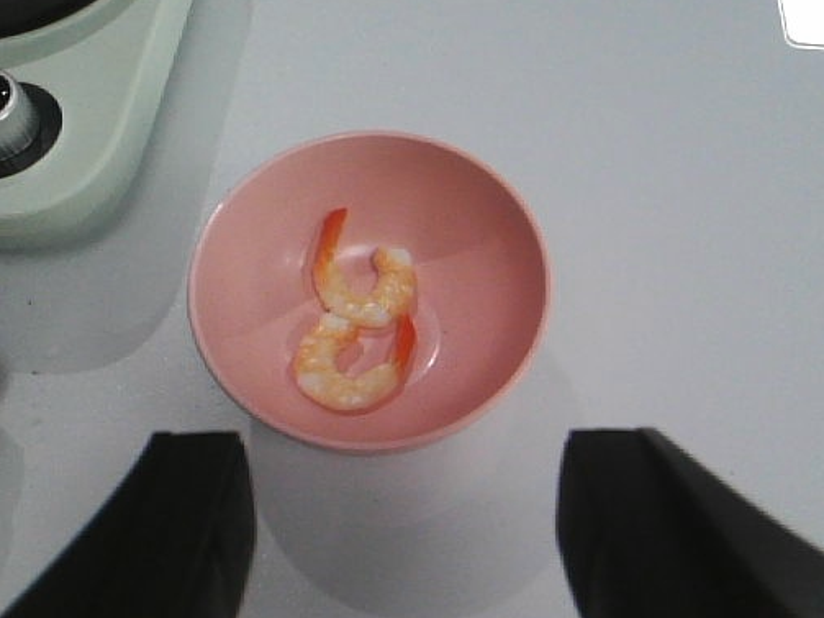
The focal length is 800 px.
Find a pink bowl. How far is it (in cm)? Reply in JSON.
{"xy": [415, 194], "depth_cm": 34.8}
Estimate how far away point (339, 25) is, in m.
0.45
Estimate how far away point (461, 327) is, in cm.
33.7
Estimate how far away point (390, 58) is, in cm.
43.7
